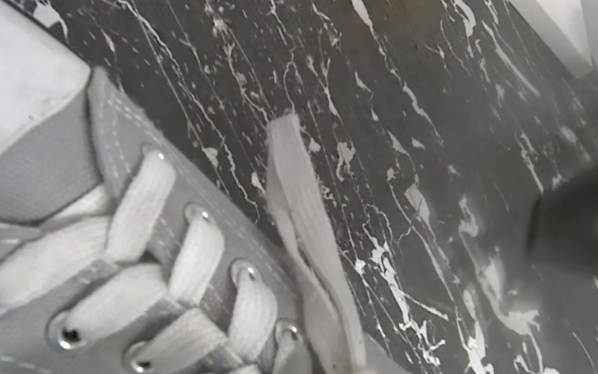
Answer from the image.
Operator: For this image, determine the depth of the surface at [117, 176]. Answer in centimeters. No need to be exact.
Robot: Approx. 11 cm.
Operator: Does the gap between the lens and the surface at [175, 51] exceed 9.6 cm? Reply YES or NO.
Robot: YES.
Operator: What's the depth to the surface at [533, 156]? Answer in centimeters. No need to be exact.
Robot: Approx. 37 cm.
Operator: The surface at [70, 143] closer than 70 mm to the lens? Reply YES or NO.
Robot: NO.
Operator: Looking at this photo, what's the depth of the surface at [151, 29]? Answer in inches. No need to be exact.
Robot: Approx. 8 in.
